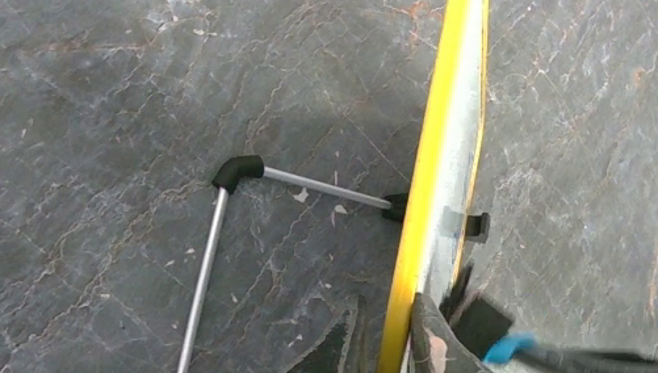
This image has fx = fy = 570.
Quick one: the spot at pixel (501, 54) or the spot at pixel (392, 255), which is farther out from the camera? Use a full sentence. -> Comparing the spot at pixel (392, 255) with the spot at pixel (501, 54), the object at greater depth is the spot at pixel (501, 54).
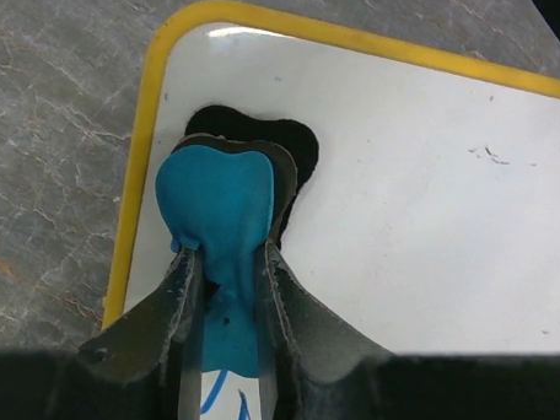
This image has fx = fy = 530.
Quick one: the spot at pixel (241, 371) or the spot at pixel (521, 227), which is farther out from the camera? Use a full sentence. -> Comparing the spot at pixel (521, 227) with the spot at pixel (241, 371), the object at greater depth is the spot at pixel (521, 227).
